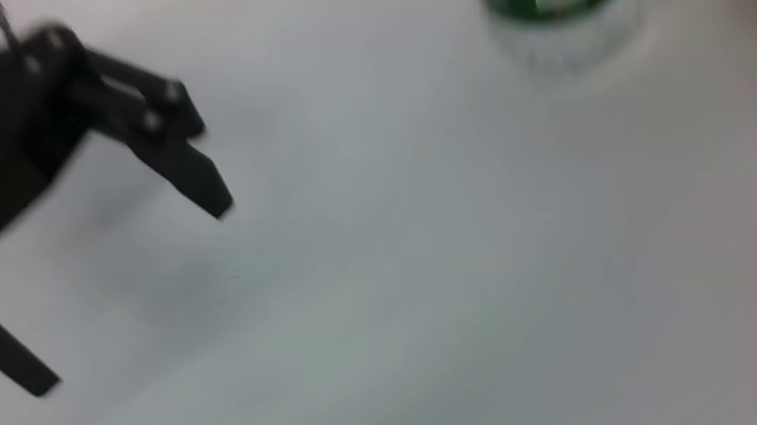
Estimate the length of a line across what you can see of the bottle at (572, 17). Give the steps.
Real size ≈ 5.6 cm
Opposite edges: (492, 17), (640, 17)
Size in pixels = 640 - 492 = 148 px
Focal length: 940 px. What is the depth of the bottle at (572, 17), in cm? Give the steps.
Depth = focal length × real size / size in pixels = 940 × 5.6 / 148 = 35.6 cm
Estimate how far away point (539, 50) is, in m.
0.353
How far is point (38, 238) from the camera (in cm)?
43.3
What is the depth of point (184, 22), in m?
0.462
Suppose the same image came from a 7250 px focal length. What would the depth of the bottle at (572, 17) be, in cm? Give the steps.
Depth = focal length × real size / size in pixels = 7250 × 5.6 / 148 = 274.3 cm
